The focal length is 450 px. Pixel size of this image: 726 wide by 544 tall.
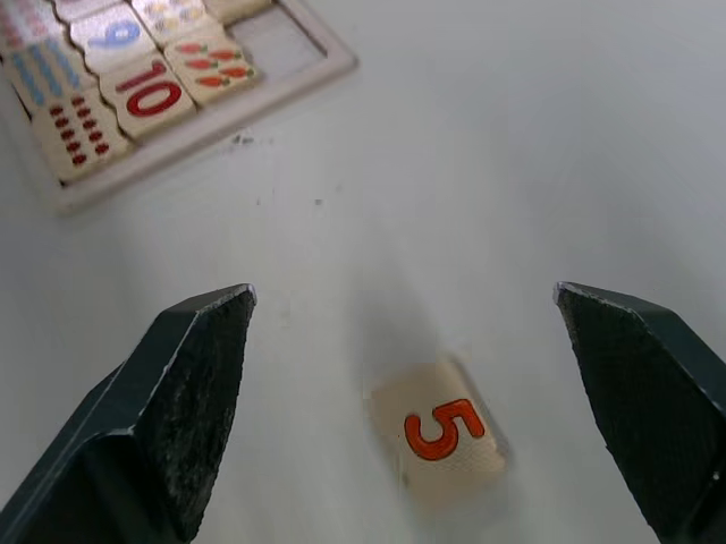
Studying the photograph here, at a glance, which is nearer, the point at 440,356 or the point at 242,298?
the point at 242,298

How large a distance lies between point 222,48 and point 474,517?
201 millimetres

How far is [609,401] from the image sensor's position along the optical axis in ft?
0.266

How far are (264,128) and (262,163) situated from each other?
0.055 feet

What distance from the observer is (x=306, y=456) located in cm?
12.5

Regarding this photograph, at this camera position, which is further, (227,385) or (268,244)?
(268,244)

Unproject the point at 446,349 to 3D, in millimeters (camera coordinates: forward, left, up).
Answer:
(140, -23, -27)

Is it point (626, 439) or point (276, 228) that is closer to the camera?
point (626, 439)

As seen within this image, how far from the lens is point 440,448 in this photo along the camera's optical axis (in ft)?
0.417

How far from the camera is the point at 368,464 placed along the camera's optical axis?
0.125 meters

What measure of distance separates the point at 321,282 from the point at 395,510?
7.2 centimetres

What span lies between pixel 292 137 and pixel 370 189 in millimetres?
39

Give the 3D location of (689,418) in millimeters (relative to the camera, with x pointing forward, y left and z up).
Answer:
(62, -44, -22)

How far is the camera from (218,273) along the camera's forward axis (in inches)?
5.84

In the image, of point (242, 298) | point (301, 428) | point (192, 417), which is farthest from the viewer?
point (301, 428)

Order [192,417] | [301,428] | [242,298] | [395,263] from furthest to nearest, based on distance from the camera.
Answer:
[395,263], [301,428], [242,298], [192,417]

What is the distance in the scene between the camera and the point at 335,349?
0.139m

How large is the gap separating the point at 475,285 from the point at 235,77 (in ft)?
0.426

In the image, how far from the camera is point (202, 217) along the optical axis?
15.8 cm

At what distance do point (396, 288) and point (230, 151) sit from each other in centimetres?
8.4

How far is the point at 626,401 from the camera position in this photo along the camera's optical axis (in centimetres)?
7.6

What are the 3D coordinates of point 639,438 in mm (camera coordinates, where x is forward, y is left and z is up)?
(73, -44, -29)

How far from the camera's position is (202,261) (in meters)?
0.150
